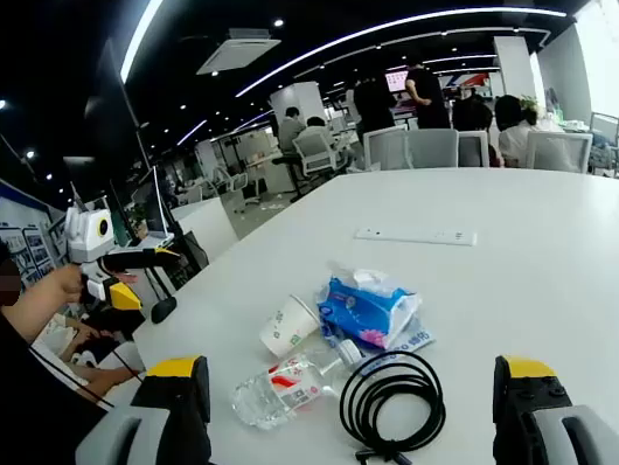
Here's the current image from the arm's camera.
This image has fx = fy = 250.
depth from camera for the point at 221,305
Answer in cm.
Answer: 55.1
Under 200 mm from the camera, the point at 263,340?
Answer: no
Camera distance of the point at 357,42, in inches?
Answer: 144.2
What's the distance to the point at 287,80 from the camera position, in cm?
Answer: 456.3
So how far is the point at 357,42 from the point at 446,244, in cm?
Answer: 491.5
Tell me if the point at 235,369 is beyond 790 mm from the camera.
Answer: no
